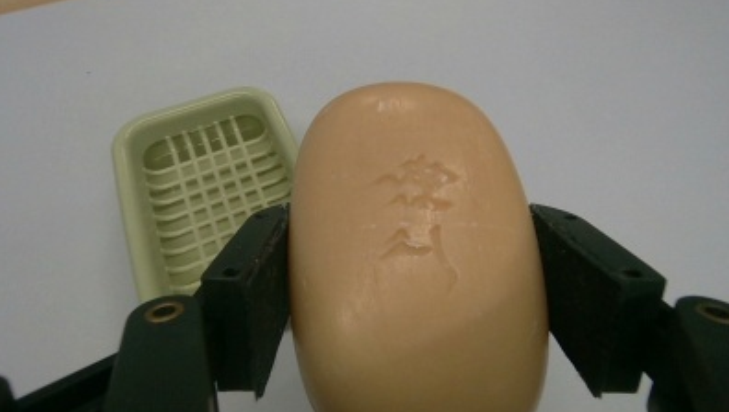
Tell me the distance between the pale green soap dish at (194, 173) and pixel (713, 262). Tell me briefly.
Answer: About 10.8 inches apart.
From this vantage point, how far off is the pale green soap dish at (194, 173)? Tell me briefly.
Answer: It's roughly 8.2 inches from the lens.
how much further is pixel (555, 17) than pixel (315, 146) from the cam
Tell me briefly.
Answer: About 8.3 inches further away.
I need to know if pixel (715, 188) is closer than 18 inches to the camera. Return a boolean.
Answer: True
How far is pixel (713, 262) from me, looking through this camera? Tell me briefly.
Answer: About 8.1 inches.
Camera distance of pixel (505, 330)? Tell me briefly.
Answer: Approximately 2.9 inches.
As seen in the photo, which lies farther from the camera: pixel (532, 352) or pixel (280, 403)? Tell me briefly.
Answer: That would be pixel (280, 403).
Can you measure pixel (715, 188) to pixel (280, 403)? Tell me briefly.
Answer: Around 10.4 inches.
